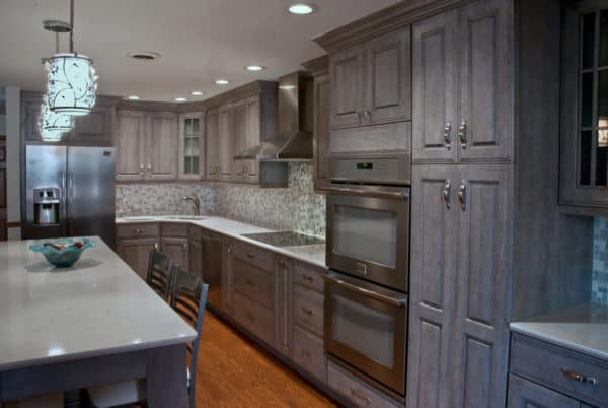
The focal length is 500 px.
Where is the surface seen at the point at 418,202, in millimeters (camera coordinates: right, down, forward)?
(571, -8, 2486)

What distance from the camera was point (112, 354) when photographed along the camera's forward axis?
173 centimetres

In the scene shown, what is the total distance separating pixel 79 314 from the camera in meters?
2.05

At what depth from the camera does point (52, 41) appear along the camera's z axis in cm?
335

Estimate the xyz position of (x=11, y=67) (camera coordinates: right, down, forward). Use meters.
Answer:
(-2.51, -1.17, 4.26)

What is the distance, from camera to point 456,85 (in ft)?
7.36

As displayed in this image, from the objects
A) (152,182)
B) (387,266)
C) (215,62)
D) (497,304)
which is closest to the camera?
(497,304)

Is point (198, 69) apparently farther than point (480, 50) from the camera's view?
Yes

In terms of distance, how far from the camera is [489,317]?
83.7 inches

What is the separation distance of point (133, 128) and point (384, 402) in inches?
192

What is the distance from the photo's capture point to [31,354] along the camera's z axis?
5.25 ft

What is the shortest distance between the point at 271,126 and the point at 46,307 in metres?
3.07

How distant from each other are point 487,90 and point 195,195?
5.38m

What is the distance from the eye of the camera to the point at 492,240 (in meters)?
2.10

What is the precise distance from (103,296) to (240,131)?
10.4 ft

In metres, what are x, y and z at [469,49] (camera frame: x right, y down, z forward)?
(0.72, -0.68, 2.17)

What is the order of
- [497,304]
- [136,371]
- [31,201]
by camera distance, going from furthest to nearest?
[31,201]
[497,304]
[136,371]

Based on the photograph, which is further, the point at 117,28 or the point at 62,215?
the point at 62,215

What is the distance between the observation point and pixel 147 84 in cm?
507

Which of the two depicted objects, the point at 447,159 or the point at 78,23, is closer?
the point at 447,159

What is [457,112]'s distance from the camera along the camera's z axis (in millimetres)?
2242

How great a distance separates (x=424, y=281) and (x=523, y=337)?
0.56 m

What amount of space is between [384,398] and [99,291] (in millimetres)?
1605
